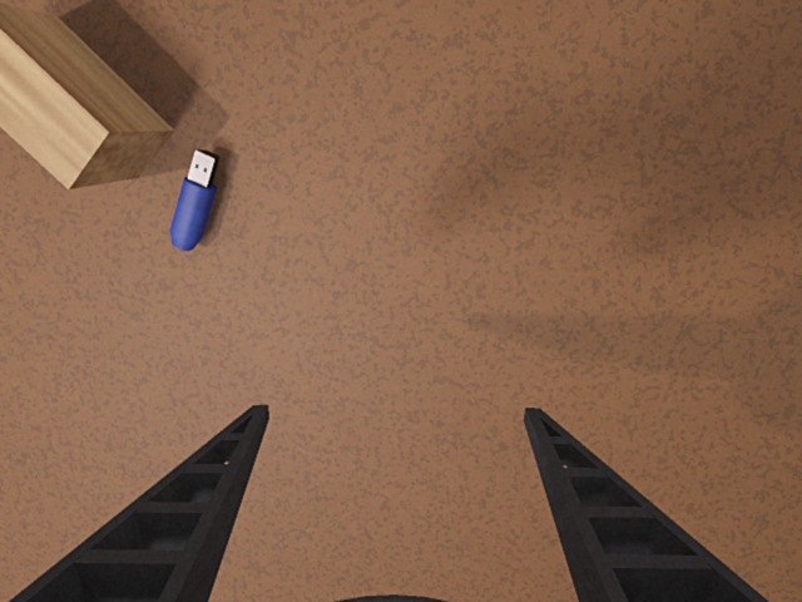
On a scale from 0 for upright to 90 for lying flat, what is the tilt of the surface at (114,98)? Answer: 0 deg.
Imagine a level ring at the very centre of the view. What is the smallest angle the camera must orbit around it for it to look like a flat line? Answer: 70 deg.
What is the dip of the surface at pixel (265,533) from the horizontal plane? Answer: 0 deg.
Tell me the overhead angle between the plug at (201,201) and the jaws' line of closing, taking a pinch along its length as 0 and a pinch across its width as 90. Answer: 67 deg.
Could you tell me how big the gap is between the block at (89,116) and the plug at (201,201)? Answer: 1.5 centimeters.
